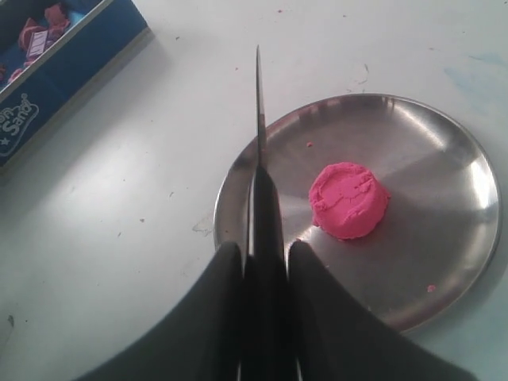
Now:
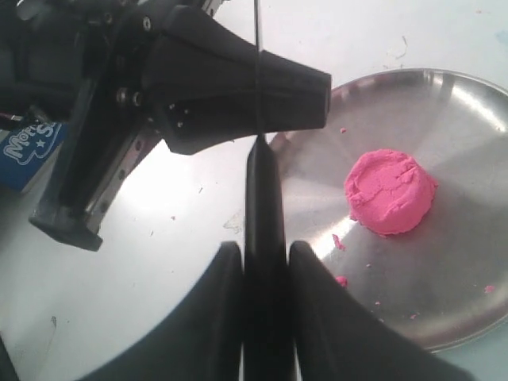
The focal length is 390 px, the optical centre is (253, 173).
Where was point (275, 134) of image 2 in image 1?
[247, 145]
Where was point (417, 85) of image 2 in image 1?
[377, 108]
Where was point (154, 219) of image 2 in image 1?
[122, 221]
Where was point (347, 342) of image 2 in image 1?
on the gripper
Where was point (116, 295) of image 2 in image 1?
[79, 295]
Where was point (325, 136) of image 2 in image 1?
[293, 149]
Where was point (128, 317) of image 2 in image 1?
[90, 316]
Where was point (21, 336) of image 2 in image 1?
out of view
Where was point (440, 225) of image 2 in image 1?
[392, 231]
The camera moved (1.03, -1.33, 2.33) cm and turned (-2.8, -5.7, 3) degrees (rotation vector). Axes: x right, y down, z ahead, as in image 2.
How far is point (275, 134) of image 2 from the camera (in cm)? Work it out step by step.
Match in image 1: (247, 145)
Lens distortion: small
Corrected for the turn = (247, 145) rotated by (2.8, 5.7, -3) degrees = (284, 125)
Shift in x = 284 − 275 = 9 px, too small to triangulate
Depth ≈ 43.4 cm
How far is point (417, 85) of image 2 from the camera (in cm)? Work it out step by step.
Match in image 1: (377, 108)
Lens distortion: small
Corrected for the turn = (377, 108) rotated by (2.8, 5.7, -3) degrees = (418, 78)
Shift in y = 78 − 85 = -7 px, too small to triangulate
Depth ≈ 38.8 cm
